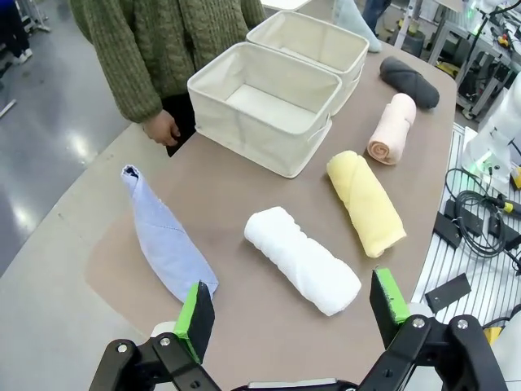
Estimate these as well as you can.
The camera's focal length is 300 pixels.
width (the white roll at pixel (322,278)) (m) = 0.077
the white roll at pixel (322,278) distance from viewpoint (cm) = 45.7
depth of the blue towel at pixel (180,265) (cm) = 45.6
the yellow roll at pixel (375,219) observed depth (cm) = 51.2
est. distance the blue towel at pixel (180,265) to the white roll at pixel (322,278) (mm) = 231
